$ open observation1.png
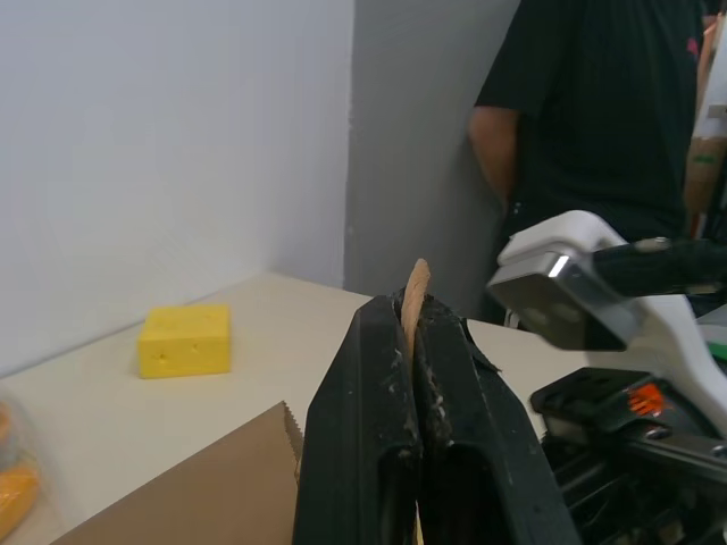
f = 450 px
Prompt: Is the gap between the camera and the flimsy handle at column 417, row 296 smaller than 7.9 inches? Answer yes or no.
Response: yes

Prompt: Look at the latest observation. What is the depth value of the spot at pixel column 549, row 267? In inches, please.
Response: 5.1

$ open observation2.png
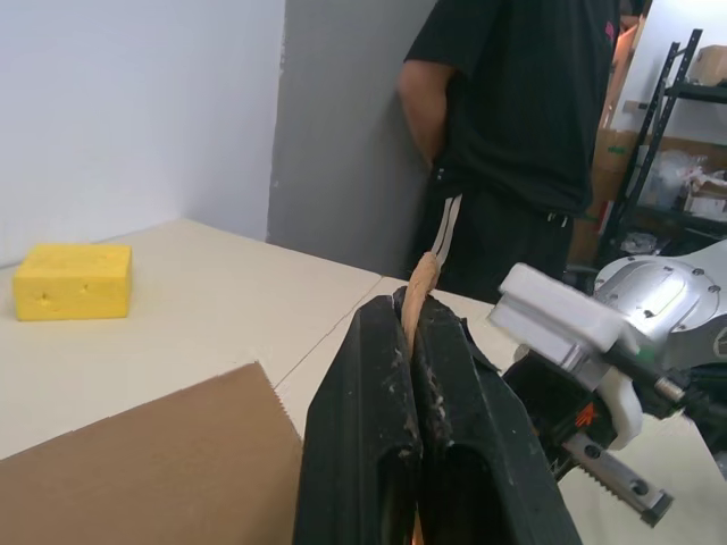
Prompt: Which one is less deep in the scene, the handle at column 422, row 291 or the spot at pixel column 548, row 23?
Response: handle at column 422, row 291

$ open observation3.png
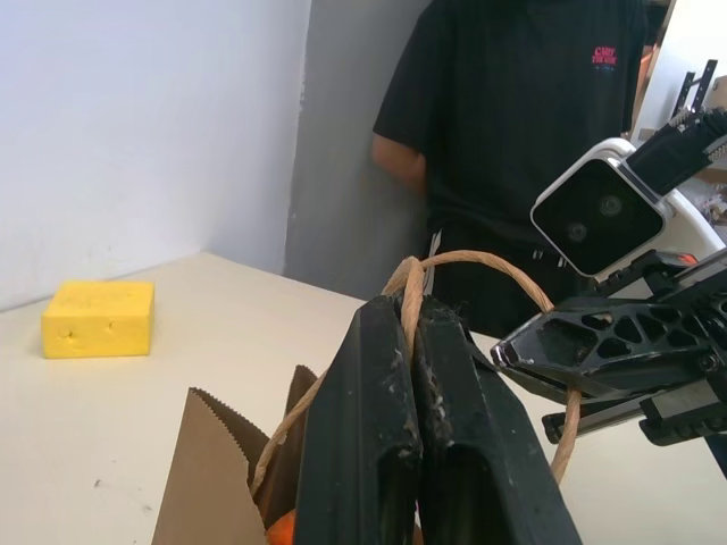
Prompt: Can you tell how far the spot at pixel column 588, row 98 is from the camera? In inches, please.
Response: 33.3

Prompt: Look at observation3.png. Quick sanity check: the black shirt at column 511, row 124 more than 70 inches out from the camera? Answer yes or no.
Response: no

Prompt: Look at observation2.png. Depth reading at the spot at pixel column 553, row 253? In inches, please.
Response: 36.1

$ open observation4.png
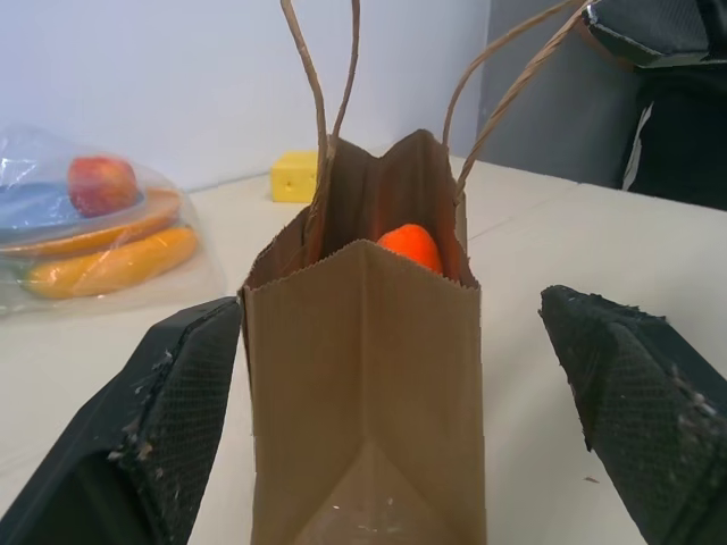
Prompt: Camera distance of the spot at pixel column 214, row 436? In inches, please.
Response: 3.2

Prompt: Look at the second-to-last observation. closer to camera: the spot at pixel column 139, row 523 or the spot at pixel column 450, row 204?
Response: spot at pixel column 139, row 523

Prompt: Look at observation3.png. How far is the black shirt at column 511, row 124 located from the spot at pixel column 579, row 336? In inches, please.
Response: 31.6

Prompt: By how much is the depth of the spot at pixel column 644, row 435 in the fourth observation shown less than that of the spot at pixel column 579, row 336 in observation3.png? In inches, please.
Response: 2.8

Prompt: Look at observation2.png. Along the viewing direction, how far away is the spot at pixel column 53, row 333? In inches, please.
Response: 16.9

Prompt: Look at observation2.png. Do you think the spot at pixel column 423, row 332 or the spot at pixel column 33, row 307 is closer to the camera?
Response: spot at pixel column 423, row 332

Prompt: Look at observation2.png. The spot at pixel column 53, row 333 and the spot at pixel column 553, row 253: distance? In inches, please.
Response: 33.6

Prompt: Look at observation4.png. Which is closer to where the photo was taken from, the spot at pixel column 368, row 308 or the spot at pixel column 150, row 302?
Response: spot at pixel column 368, row 308

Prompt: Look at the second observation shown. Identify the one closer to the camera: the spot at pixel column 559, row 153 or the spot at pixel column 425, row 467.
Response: spot at pixel column 425, row 467

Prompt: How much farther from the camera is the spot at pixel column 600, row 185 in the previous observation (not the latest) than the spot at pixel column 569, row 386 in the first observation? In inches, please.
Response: 1.4

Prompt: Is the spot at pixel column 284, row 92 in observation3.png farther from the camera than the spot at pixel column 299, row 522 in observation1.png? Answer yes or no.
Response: yes

